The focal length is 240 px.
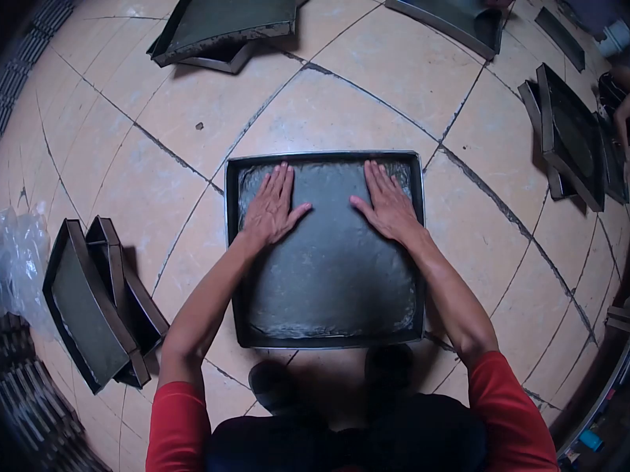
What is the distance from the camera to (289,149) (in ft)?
1.712

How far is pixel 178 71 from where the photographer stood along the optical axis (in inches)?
20.44

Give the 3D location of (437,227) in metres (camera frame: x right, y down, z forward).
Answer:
(0.282, -0.020, 0.509)

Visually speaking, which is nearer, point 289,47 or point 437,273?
point 437,273

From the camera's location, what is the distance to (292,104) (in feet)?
1.696

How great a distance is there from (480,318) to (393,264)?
23.8 centimetres

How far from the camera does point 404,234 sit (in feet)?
1.337

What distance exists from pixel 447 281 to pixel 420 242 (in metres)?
0.084

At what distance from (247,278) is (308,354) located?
23.0 centimetres

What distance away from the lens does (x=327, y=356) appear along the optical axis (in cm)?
52.4

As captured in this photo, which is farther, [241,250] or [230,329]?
[230,329]

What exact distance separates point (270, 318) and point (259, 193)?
27.8 centimetres

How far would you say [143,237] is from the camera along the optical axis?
538mm

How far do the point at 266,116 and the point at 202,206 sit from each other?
0.862 ft

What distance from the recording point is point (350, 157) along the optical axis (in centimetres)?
50.2

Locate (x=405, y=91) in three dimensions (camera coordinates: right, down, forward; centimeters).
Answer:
(22.6, -37.4, 51.0)

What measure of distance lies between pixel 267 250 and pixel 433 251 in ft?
1.106

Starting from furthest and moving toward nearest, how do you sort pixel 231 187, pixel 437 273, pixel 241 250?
pixel 231 187, pixel 241 250, pixel 437 273

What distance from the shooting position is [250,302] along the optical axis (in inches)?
20.85

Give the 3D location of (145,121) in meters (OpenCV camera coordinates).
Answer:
(-0.517, -0.341, 0.532)

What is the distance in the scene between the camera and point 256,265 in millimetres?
521

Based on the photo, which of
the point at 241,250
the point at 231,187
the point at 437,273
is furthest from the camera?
the point at 231,187
